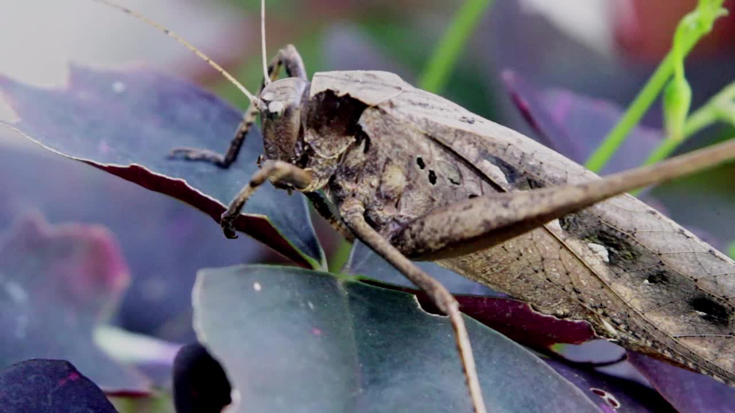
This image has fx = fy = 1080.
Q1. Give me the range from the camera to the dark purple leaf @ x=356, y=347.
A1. Roughly 8.2 centimeters

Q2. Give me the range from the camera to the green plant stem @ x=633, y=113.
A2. Roughly 10.6 centimeters

